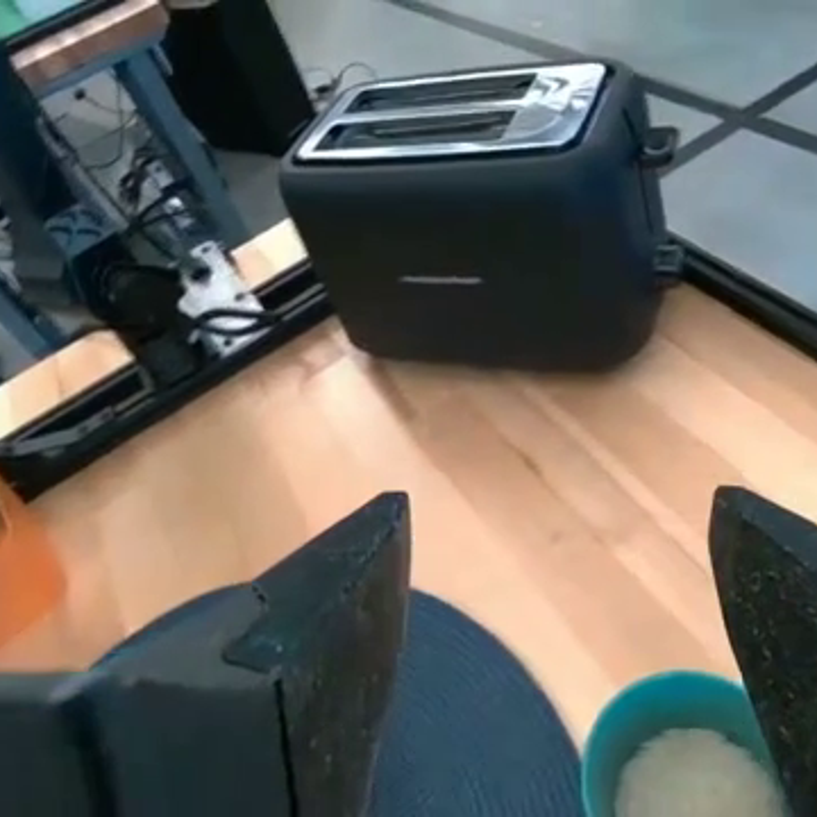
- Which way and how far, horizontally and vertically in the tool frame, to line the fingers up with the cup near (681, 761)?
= right: 73 millimeters / down: 194 millimeters
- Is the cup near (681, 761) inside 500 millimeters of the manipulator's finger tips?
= yes
